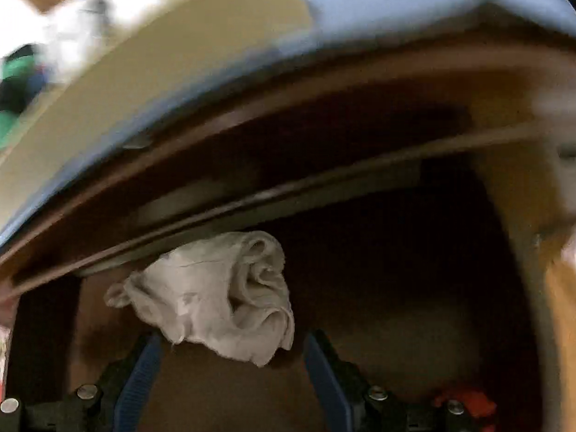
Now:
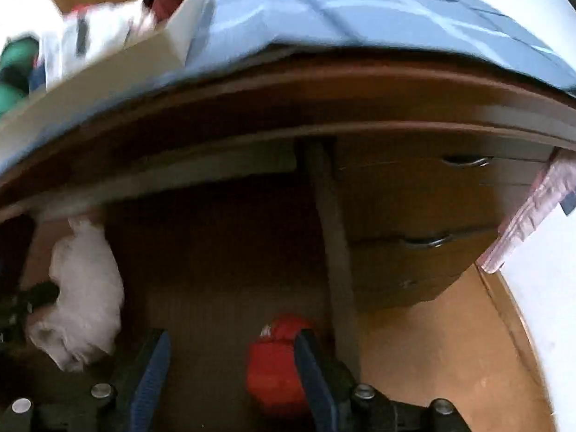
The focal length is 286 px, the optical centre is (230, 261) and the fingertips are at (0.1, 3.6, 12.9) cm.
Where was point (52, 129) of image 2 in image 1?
[76, 162]
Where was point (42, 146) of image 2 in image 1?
[66, 189]
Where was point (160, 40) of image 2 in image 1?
out of view
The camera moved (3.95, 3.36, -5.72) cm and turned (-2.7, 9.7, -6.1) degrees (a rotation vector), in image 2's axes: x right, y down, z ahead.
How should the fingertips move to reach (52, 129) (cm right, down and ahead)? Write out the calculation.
In image 1: (76, 162)
Lens distortion: too large to triangulate
Depth by eye ≈ 15.2 cm
Right of the camera ≈ -12.1 cm
Down from the camera ≈ -9.0 cm
Offset = (right, down, depth) − fingertips = (-12.1, -9.0, 15.2) − (0.1, 3.6, 12.9) = (-12.2, -12.6, 2.3) cm
Would the fingertips close on that exact spot? no
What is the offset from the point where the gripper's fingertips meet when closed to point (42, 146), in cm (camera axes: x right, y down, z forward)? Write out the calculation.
In image 1: (66, 189)
Lens distortion: too large to triangulate
Depth by eye ≈ 14.9 cm
Right of the camera ≈ -12.5 cm
Down from the camera ≈ -7.6 cm
Offset = (right, down, depth) − fingertips = (-12.5, -7.6, 14.9) − (0.1, 3.6, 12.9) = (-12.6, -11.2, 2.0) cm
Would the fingertips close on that exact spot? no
